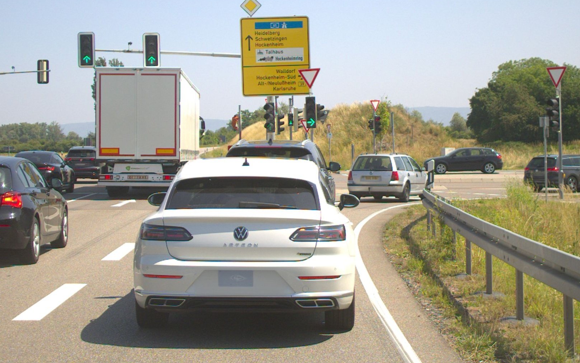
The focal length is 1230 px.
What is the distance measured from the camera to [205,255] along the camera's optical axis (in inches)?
365

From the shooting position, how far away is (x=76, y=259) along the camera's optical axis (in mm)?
17231

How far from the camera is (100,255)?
17.6m

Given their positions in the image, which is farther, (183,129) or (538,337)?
(183,129)

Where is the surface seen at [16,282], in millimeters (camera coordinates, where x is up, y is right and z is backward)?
(-1149, -3124, -14016)

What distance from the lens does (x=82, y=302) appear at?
39.6 feet

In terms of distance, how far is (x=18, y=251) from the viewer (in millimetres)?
15321

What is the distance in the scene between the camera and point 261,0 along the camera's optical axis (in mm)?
47228

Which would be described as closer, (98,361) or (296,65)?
(98,361)

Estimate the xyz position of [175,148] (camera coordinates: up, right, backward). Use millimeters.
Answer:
(989, -3428, -36950)

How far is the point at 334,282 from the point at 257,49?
38.4m

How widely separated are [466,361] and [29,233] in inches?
298

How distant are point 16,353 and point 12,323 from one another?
1735mm

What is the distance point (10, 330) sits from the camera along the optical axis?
404 inches

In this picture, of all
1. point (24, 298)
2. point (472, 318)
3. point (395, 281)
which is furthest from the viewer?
point (395, 281)

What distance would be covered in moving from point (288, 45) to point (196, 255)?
38.5 m

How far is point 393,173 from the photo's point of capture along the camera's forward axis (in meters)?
35.1

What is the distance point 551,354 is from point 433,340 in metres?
0.97

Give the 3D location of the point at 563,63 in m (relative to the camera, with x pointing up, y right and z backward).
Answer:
(3.97, 9.29, -42.06)

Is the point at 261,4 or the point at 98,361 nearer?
the point at 98,361

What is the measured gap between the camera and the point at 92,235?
2133 cm

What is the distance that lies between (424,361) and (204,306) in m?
1.67

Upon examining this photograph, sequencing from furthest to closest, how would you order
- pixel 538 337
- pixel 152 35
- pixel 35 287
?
pixel 152 35
pixel 35 287
pixel 538 337
